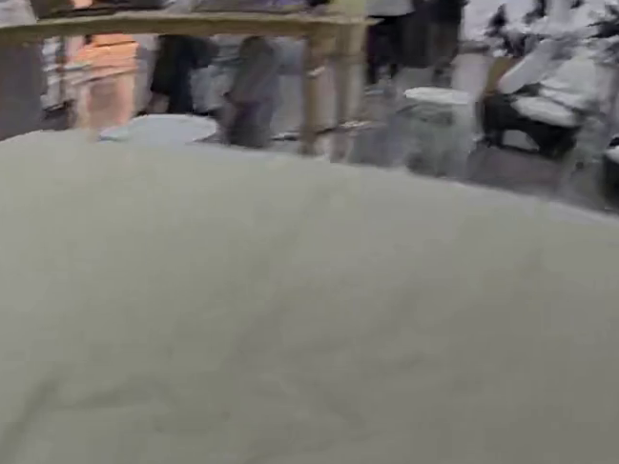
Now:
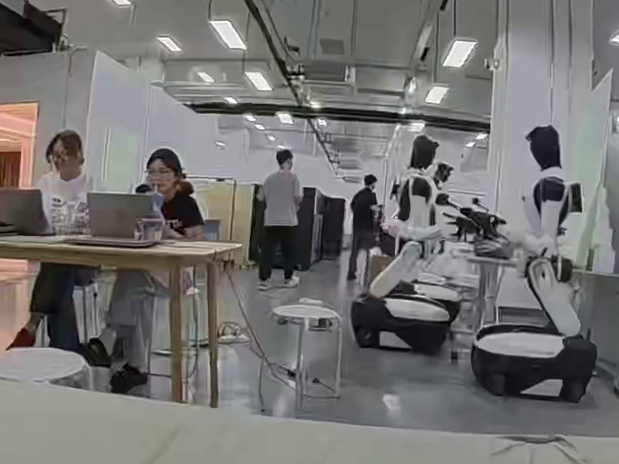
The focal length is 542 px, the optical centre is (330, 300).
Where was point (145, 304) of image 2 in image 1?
[271, 82]
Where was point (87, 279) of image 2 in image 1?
[205, 61]
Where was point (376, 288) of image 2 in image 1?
[503, 85]
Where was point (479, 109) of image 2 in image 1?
out of view
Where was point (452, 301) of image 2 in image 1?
[579, 110]
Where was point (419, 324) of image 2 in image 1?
[547, 126]
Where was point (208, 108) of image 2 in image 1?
out of view
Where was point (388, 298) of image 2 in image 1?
[516, 96]
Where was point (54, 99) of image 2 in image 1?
out of view
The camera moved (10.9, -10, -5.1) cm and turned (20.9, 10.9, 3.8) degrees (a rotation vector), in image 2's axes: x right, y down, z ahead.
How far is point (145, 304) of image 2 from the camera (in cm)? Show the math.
Same point in image 1: (271, 82)
Lens distortion: too large to triangulate
Depth by eye ≈ 255.9 cm
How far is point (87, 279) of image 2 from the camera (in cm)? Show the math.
Same point in image 1: (205, 61)
Lens distortion: too large to triangulate
Depth by eye ≈ 274.7 cm
